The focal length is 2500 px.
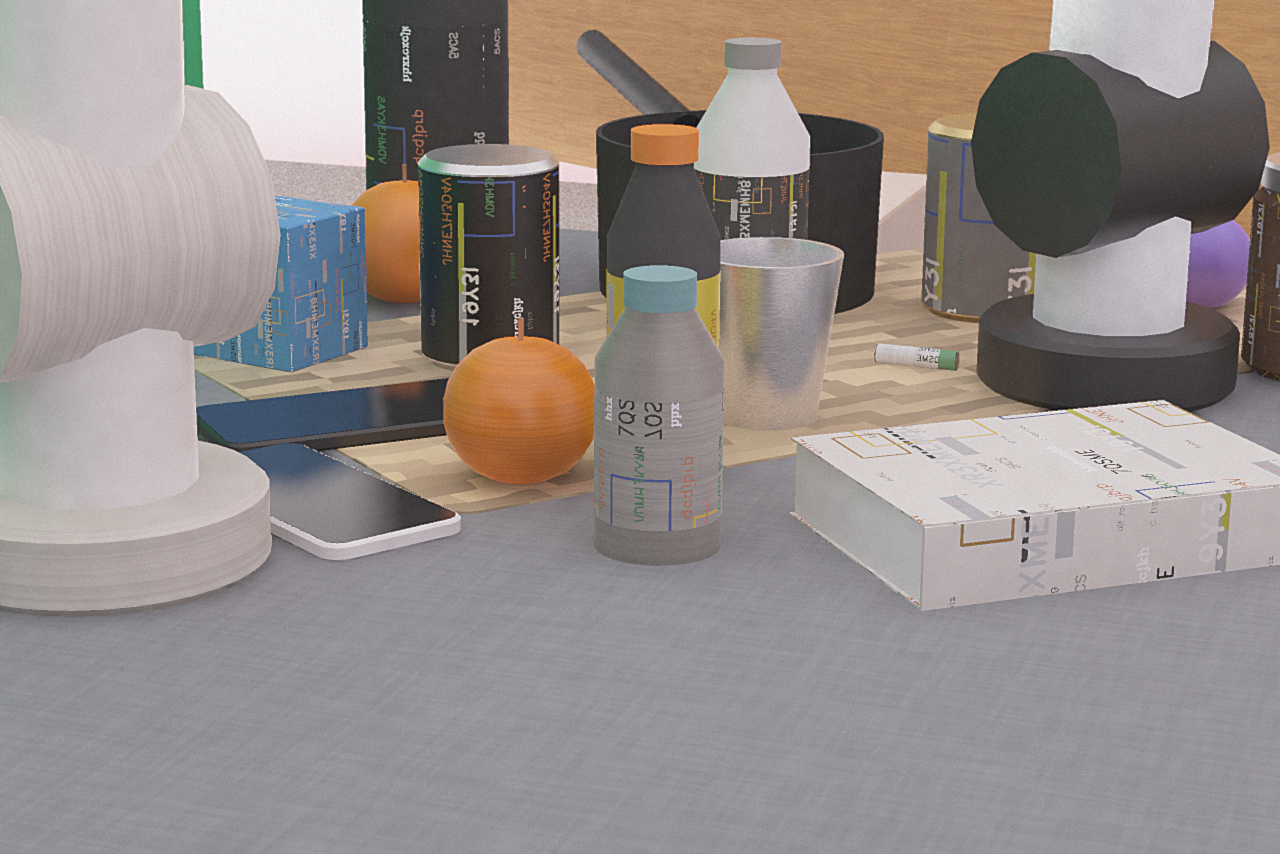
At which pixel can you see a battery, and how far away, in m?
[917,357], 1.322 m

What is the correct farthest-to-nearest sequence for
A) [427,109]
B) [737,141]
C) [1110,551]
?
[427,109]
[737,141]
[1110,551]

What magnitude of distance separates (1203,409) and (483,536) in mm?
407

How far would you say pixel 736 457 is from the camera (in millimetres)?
1167

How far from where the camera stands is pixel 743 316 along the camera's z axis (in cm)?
119.0

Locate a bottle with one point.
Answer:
[658,426]

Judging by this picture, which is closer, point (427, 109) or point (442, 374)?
point (442, 374)

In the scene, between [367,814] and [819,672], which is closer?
[367,814]

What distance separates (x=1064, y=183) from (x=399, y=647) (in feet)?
1.52

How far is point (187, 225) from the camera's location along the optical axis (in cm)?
95.6

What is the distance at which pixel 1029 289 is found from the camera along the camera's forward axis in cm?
141.9

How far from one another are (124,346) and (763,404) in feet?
1.16

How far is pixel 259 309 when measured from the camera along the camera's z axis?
100.1 cm

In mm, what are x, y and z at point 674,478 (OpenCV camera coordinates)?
(14, 21, 1013)

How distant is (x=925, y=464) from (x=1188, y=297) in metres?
0.46

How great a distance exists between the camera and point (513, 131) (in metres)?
6.68

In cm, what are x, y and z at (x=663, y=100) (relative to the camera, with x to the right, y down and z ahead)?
(1.5, -20.5, 156.9)

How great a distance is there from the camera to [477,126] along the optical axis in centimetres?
149.4

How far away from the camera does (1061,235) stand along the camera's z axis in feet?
4.04
